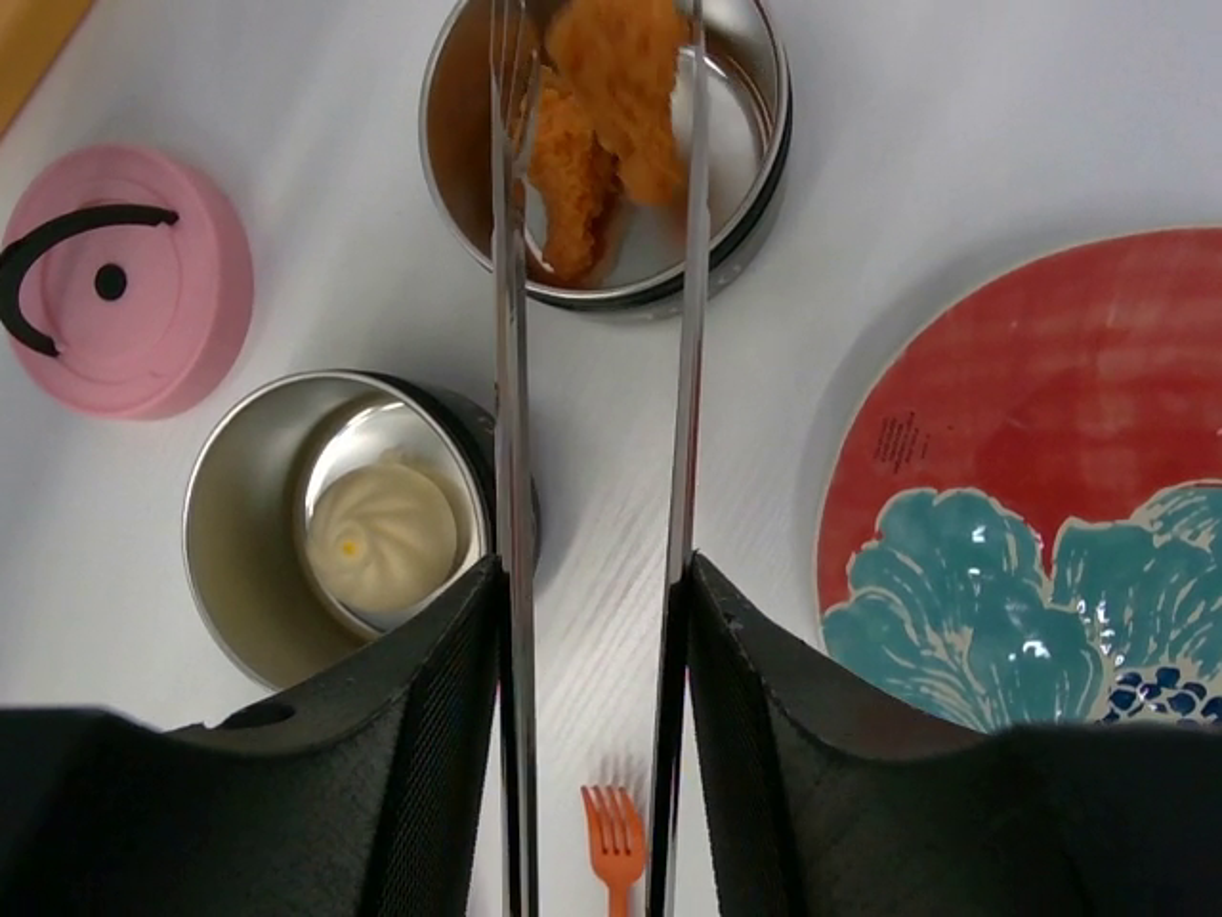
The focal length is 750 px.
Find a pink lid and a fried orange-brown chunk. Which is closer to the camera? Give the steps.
Pink lid: pixel (125, 262), depth ≈ 33.0 cm
Fried orange-brown chunk: pixel (569, 167), depth ≈ 26.6 cm
Comparison: 26.6 < 33.0
Answer: fried orange-brown chunk
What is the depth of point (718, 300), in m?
0.28
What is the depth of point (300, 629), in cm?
29.8
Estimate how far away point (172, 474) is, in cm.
34.6
